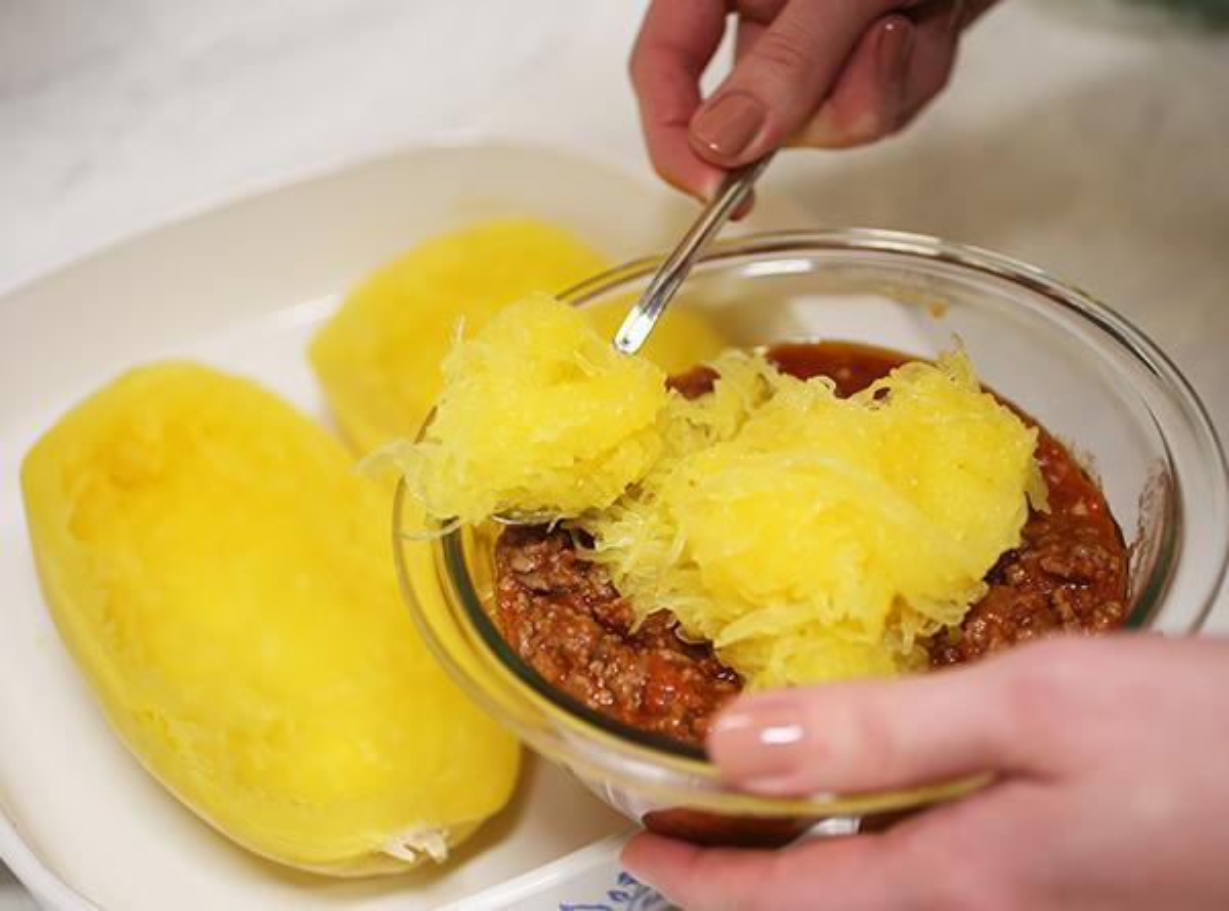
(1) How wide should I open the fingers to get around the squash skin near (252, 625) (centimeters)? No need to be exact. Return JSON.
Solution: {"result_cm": 9}
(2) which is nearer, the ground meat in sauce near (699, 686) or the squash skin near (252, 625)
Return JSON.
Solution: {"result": "ground meat in sauce"}
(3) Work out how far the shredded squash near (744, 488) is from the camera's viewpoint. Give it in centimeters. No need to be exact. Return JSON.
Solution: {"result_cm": 50}
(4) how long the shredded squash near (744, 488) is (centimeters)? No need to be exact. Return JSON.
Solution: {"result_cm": 13}
